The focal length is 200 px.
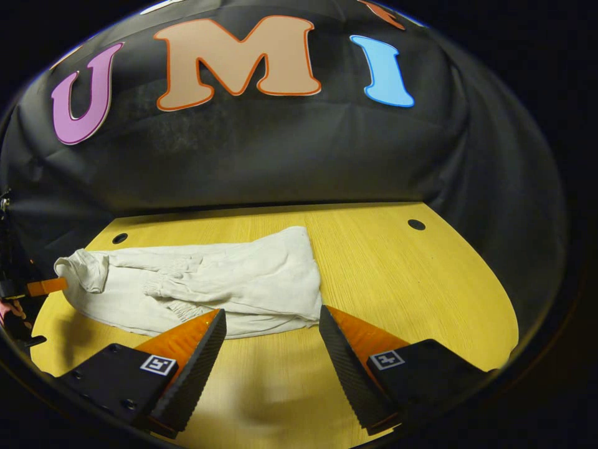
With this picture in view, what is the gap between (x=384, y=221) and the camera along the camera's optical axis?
497 mm

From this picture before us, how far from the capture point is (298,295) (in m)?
0.262

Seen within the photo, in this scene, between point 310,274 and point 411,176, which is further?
point 411,176

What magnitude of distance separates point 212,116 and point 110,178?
343 mm

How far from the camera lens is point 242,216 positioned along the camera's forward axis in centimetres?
54.0

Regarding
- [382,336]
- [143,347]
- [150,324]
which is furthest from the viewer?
[150,324]

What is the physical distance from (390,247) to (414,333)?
22.2cm

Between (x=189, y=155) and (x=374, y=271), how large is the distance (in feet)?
1.595

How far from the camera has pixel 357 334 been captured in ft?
0.332

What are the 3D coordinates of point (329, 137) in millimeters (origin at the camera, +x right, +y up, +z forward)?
(80, 233, 430)

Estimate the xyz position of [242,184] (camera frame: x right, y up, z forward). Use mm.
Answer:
(-137, 113, 471)

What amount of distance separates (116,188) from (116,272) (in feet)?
0.888

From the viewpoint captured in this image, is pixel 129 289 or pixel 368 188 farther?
pixel 368 188

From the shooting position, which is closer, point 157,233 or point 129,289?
point 129,289

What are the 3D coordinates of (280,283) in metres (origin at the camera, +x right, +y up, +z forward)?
(-0.026, -0.096, 0.275)

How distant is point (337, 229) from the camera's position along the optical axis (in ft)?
1.552

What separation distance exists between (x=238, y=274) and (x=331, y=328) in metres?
0.199

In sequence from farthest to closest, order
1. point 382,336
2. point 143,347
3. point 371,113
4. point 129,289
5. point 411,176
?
point 411,176 > point 371,113 > point 129,289 > point 382,336 > point 143,347

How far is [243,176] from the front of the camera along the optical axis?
457 millimetres

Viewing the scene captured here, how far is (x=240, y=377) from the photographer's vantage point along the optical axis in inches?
6.80

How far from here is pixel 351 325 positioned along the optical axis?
113 millimetres

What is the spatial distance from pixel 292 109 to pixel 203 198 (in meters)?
0.344

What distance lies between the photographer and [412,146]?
0.470 meters
